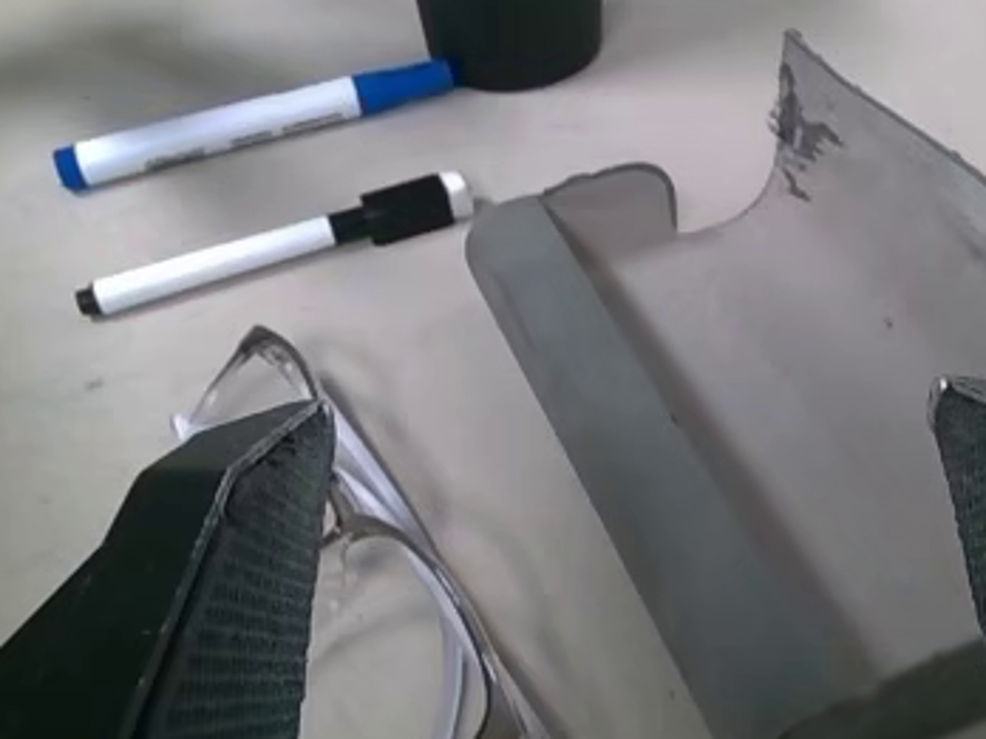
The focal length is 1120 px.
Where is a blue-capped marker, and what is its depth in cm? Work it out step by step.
Location: (111, 157)
Edges: (57, 172), (448, 69)
Span in the image = sqrt((448 - 57)**2 + (172 - 69)**2) = 404 px
Real span ~ 12.7 cm
Depth = focal length * real span / span in the image = 1120 * 12.7 / 404 = 35.2 cm
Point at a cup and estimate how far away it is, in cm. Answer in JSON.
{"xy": [497, 1], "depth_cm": 34.0}
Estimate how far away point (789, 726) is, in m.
0.178
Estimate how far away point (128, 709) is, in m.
0.061
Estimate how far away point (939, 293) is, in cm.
24.5
